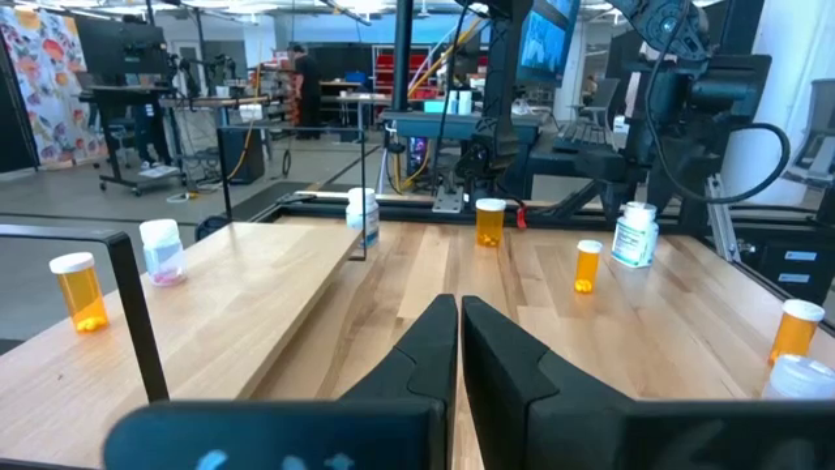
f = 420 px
The approach depth from the fingertips to the white cap at (61,268) is about 21.4 centimetres.
Relative to the end effector, the white cap at (61,268) falls on the left.
